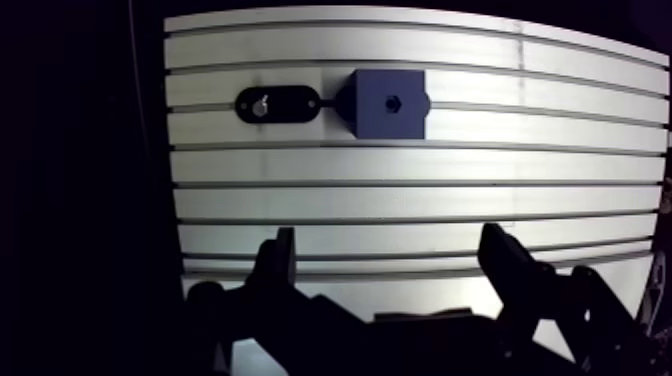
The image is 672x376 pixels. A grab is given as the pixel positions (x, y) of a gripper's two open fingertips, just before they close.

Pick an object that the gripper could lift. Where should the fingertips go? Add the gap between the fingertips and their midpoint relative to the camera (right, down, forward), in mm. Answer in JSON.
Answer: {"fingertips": [[278, 77], [279, 132]], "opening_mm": 68, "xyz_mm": [-52, -105, 456]}

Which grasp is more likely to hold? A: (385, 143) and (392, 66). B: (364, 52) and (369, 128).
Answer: A

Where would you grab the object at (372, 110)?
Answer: [[384, 66], [389, 141]]

